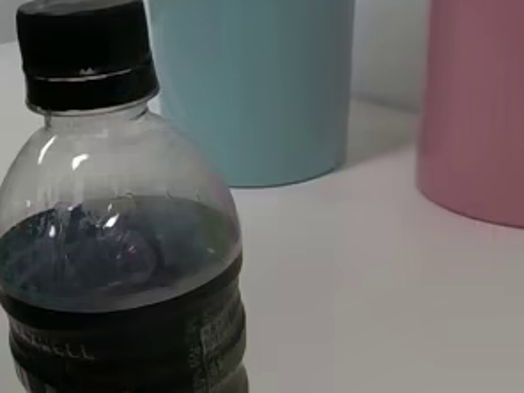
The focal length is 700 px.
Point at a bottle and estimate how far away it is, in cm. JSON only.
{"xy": [121, 323], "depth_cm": 16.5}
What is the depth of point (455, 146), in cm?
43.8
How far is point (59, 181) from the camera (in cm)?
16.3
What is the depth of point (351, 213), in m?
0.471
